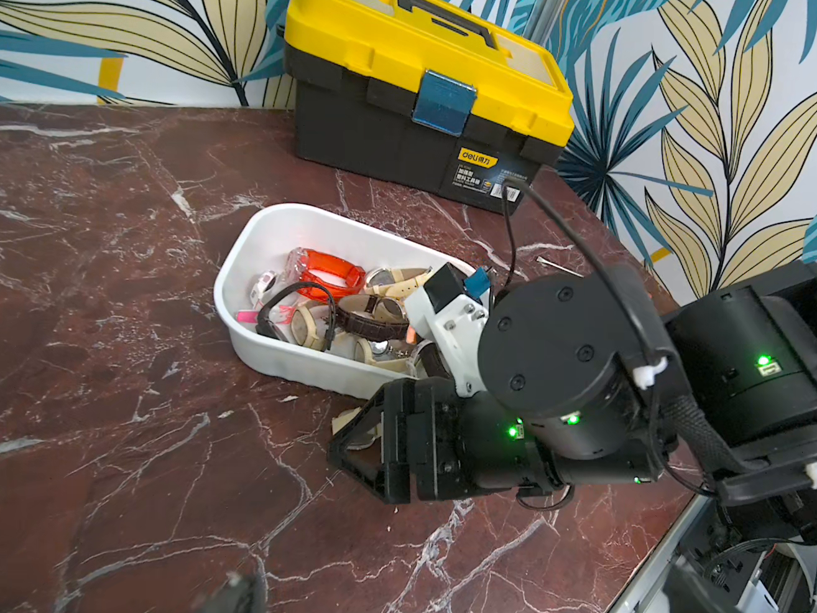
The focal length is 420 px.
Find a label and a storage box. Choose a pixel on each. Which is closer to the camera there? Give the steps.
Label: at (474, 157), depth ≈ 57.4 cm
Storage box: at (433, 102), depth ≈ 49.9 cm
Depths: 49.9 < 57.4
Closer to the camera: storage box
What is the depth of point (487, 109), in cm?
51.5
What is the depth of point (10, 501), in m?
0.27
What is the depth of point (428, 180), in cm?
59.8
